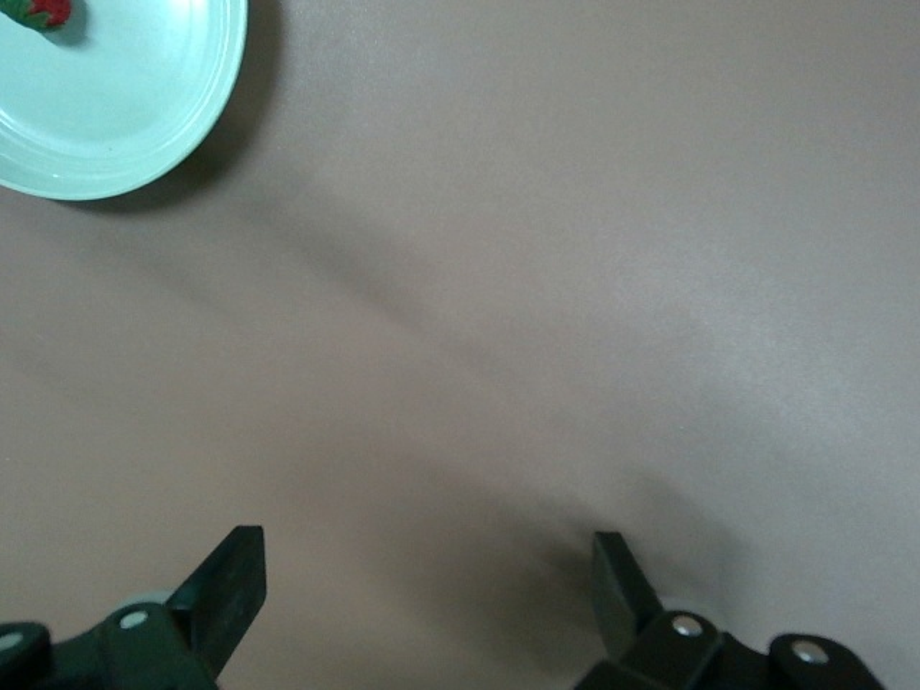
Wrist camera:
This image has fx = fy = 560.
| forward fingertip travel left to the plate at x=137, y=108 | 14.1cm |
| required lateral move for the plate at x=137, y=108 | Left |
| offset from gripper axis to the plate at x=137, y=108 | 16.2cm to the left, then 17.8cm up |
